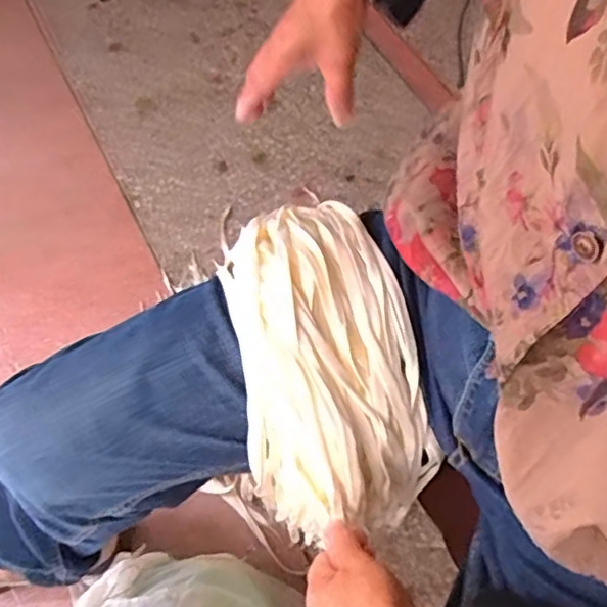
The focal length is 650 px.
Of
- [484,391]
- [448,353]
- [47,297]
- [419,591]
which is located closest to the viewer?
[484,391]

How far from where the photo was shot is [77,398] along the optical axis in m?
0.411

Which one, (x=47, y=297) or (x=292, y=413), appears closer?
(x=292, y=413)

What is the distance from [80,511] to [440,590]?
1.593 ft

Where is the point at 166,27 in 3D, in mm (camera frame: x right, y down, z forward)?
(-271, -544, 1272)

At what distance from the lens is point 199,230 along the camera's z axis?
1026 mm

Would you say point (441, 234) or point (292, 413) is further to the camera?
point (292, 413)

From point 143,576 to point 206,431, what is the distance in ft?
0.706

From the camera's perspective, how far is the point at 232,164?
3.576ft

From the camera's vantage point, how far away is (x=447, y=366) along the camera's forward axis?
365 millimetres

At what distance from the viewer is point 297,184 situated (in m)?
1.067

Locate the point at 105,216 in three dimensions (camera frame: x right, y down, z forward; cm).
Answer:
(-32.7, -14.5, 106.8)

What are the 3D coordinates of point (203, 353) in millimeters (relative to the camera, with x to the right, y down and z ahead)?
(-64, 32, 417)

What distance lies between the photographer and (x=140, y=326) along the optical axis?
0.434m

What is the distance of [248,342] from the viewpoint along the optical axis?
408 millimetres

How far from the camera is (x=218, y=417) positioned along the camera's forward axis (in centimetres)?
42.4

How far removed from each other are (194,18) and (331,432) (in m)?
1.105

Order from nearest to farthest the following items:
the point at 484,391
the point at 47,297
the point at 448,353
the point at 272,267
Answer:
the point at 484,391, the point at 448,353, the point at 272,267, the point at 47,297

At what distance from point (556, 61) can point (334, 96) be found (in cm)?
29.5

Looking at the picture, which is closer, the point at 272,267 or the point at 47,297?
the point at 272,267

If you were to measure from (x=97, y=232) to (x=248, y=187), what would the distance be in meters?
0.257

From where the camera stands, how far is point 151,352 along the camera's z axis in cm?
41.7

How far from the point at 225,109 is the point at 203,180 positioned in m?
0.168
